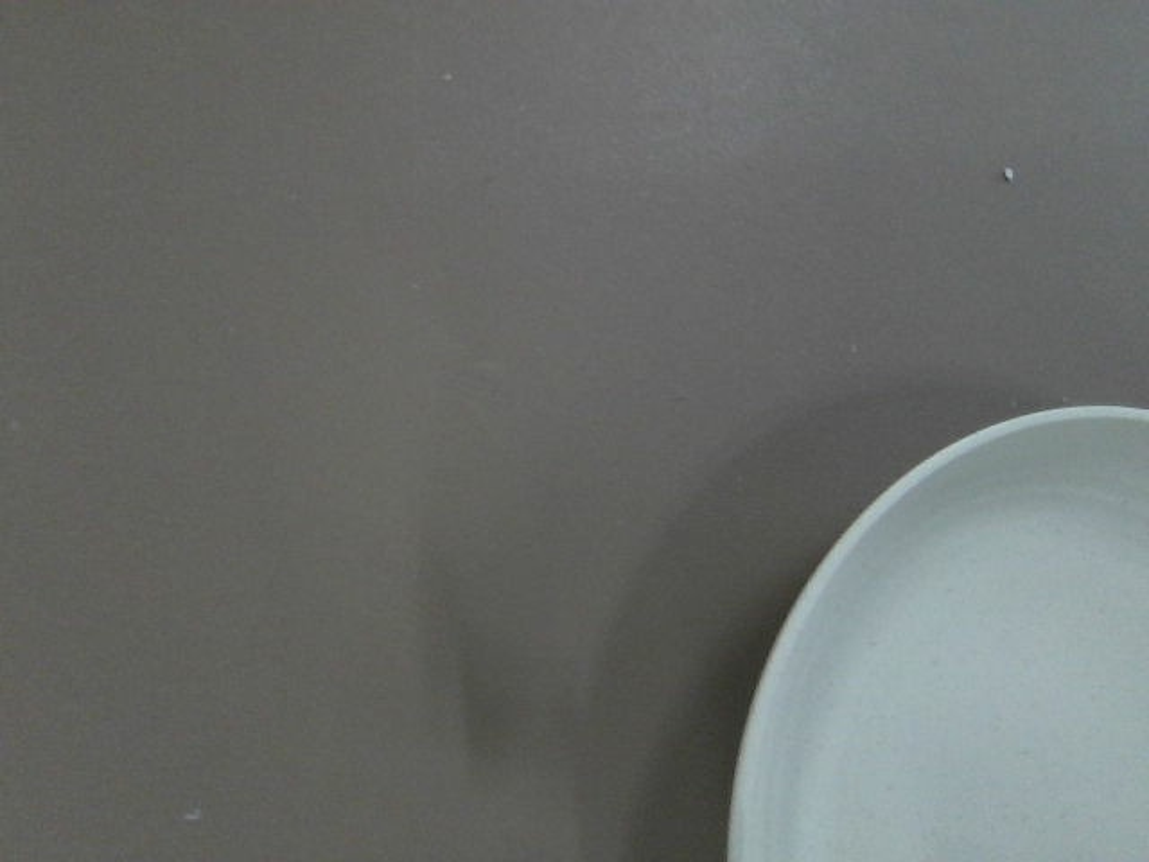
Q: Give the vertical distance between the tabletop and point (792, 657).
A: Relative to the tabletop, the height of point (792, 657) is 1.9cm.
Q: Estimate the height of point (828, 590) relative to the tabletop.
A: Measured up from the tabletop, point (828, 590) is at 2.1cm.
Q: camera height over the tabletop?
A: The lens's height over the tabletop is 18.6cm.
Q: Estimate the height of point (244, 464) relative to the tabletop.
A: Relative to the tabletop, the height of point (244, 464) is 0.0cm.
